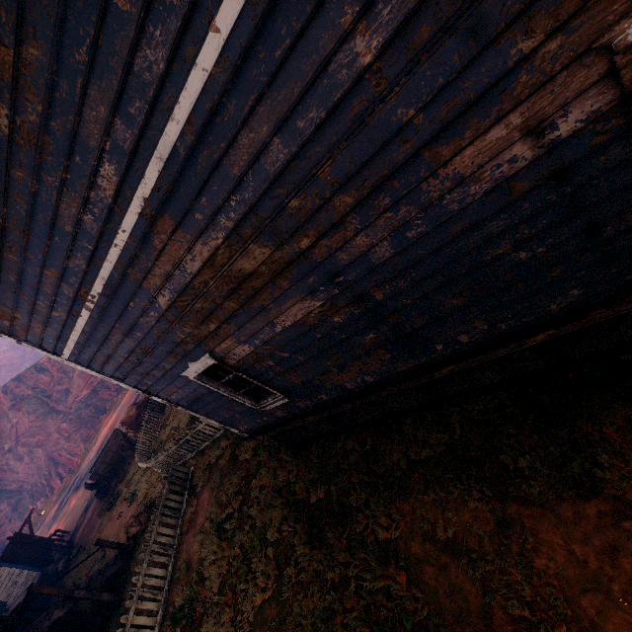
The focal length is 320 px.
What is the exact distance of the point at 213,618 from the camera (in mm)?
6648

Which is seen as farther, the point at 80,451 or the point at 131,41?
the point at 80,451

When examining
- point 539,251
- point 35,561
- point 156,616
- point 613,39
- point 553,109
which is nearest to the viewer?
point 613,39

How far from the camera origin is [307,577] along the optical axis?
5469 millimetres

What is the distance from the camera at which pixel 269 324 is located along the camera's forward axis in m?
4.19

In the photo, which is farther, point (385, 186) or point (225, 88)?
point (385, 186)

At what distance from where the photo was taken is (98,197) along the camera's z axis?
3031 mm

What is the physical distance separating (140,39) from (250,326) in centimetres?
295

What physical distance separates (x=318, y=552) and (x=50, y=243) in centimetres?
628

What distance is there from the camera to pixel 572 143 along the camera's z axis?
221 cm

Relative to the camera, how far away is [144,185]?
286cm

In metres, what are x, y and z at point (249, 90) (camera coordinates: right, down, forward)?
(-0.47, -1.58, 2.21)

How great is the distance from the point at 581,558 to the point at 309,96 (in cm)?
511

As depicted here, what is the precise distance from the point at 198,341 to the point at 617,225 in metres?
4.83

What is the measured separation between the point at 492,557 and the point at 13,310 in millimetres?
7381

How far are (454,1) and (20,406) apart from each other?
205 ft

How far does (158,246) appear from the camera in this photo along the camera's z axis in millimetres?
3393

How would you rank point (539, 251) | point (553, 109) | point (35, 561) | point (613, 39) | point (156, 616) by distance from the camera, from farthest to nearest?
point (35, 561), point (156, 616), point (539, 251), point (553, 109), point (613, 39)

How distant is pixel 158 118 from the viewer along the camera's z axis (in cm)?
243

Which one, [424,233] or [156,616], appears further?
[156,616]

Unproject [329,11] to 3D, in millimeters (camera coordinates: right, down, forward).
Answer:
(79, -1800, 1867)

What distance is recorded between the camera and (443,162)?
2.40 m

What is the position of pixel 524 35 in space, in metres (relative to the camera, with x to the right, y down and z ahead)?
(1.21, -1.63, 1.83)
